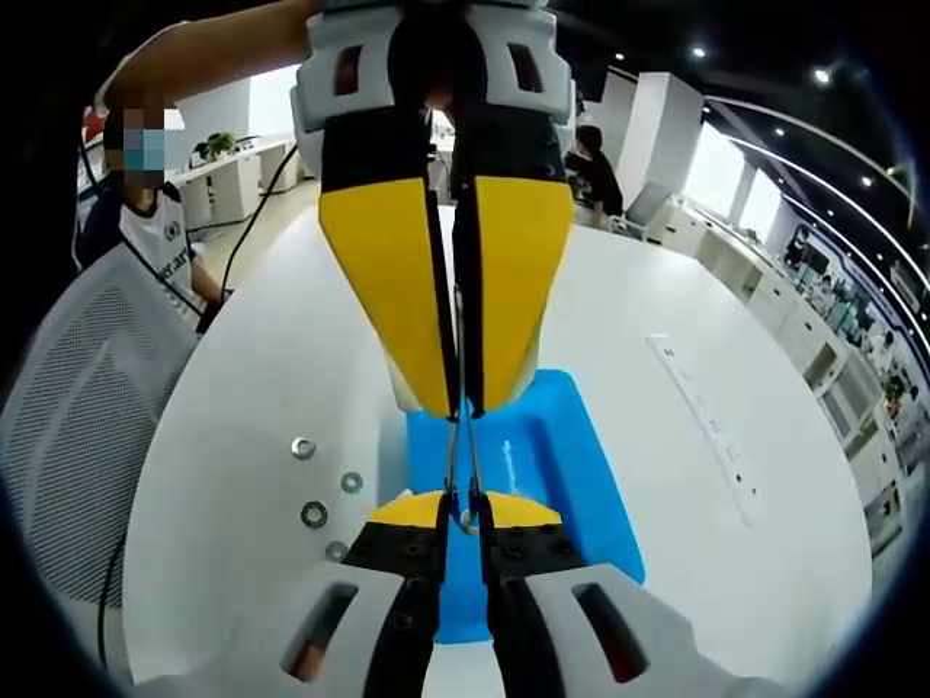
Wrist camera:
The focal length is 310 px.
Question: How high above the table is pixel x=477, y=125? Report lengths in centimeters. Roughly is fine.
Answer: 21 centimeters.

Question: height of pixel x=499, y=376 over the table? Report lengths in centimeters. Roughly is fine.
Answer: 16 centimeters.

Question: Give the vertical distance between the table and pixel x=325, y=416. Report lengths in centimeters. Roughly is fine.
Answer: 0 centimeters.

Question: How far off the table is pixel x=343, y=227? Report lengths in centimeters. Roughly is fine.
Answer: 19 centimeters.

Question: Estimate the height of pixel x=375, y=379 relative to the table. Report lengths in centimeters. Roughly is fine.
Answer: 0 centimeters.

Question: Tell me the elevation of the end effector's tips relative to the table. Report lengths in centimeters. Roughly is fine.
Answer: 8 centimeters.

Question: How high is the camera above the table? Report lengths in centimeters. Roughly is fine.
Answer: 21 centimeters.

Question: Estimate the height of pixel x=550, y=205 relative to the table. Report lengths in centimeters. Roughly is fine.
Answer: 19 centimeters.

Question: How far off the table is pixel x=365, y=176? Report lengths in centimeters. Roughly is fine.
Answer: 19 centimeters.

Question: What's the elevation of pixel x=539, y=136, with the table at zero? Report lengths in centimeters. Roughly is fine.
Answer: 21 centimeters.

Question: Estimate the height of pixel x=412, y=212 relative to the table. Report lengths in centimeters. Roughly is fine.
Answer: 19 centimeters.

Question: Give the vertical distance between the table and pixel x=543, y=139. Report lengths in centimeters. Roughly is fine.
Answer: 21 centimeters.

